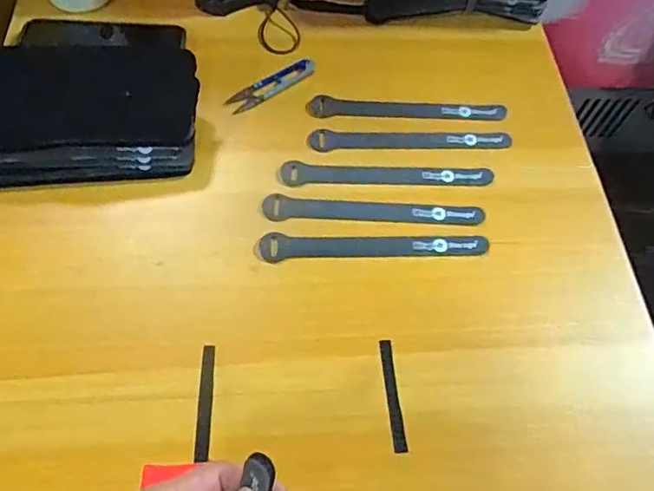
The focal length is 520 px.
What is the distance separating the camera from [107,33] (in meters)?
0.589

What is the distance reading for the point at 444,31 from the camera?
0.581 meters

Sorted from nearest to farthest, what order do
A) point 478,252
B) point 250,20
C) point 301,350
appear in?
point 301,350, point 478,252, point 250,20

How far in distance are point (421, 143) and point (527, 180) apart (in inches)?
4.19

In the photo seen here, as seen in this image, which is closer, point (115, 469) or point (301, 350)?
point (115, 469)

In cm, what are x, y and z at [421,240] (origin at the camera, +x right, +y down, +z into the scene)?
(8.4, -0.4, 46.1)

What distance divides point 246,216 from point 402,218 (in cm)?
14.0

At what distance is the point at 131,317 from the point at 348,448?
198 millimetres

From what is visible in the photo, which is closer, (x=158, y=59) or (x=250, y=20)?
(x=158, y=59)

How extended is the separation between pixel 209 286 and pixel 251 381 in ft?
0.283

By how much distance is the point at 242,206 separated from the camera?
466 millimetres

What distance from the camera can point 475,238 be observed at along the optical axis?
46.2 centimetres

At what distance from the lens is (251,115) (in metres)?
0.517

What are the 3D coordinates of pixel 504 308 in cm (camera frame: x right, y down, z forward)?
(14.9, 5.3, 43.7)

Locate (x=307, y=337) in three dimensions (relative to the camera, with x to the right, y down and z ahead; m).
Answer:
(-0.016, 0.074, 0.420)

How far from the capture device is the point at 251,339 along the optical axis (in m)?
0.415

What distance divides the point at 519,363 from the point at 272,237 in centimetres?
23.0

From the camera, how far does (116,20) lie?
55.2 centimetres

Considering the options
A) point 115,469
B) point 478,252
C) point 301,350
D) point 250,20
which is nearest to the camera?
point 115,469

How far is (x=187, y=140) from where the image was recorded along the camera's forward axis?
46.2cm

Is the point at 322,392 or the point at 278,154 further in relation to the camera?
the point at 278,154

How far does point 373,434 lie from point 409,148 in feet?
0.883

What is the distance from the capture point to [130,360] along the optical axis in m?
0.402
